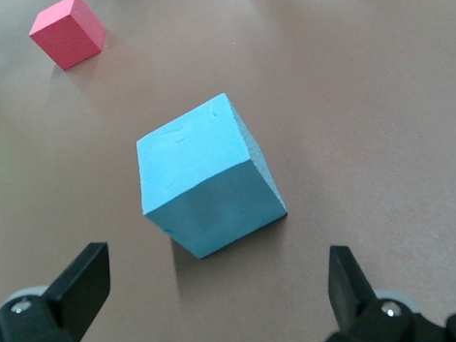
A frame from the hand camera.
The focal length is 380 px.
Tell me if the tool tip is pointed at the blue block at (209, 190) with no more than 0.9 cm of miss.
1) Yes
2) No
2)
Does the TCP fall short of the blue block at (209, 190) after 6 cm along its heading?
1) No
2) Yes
1)
